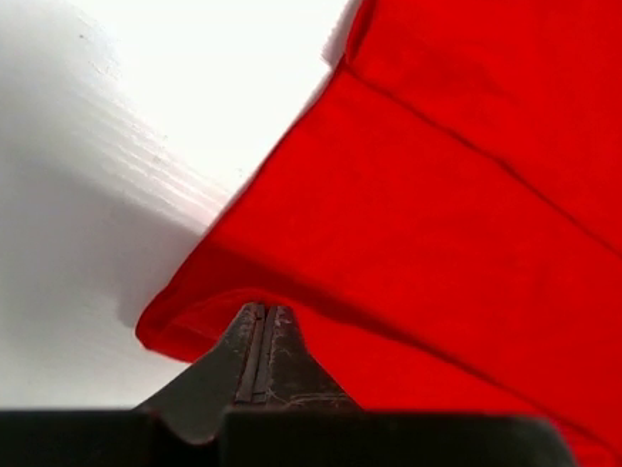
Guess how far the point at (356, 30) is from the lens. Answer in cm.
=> Approximately 19.9 cm.
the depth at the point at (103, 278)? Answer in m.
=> I'd estimate 0.202 m.
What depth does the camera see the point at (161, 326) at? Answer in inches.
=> 8.3 in, roughly.
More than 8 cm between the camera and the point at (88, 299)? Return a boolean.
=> True
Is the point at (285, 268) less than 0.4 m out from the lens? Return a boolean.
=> True
